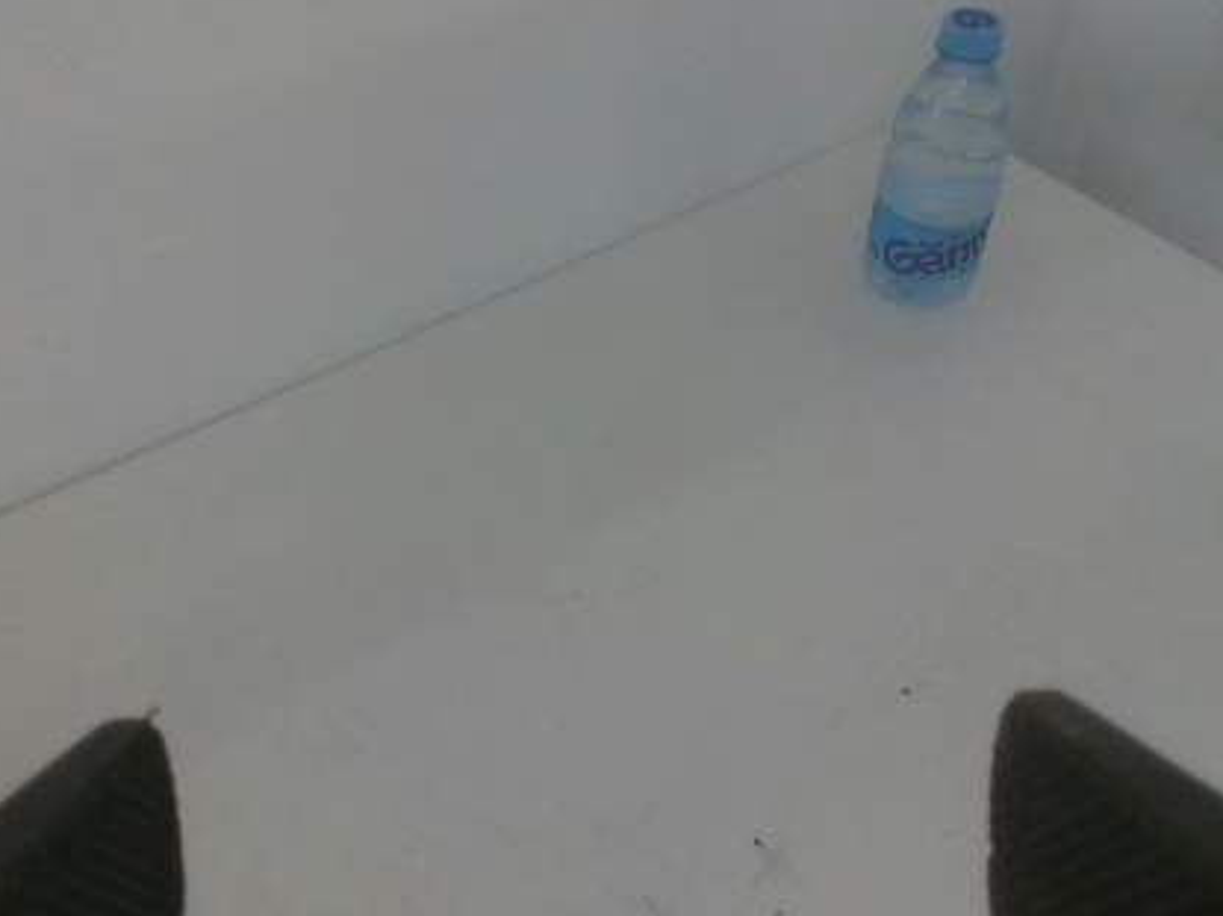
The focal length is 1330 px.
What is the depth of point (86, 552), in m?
0.671
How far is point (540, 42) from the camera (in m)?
0.706
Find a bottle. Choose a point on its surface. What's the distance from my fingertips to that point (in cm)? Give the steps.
Where the fingertips would meet: pixel (586, 806), depth ≈ 11.9 cm
Bottle: pixel (938, 181), depth ≈ 70.2 cm
Ahead = object depth − fingertip depth = 70.2 − 11.9 = 58.3 cm
Right of the fingertips ≈ 20.4 cm
Down from the fingertips ≈ -17.7 cm
Straight-line distance = √(ahead² + right² + down²) = √(58.3² + 20.4² + (-17.7)²) = 64.3 cm
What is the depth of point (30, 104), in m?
0.569
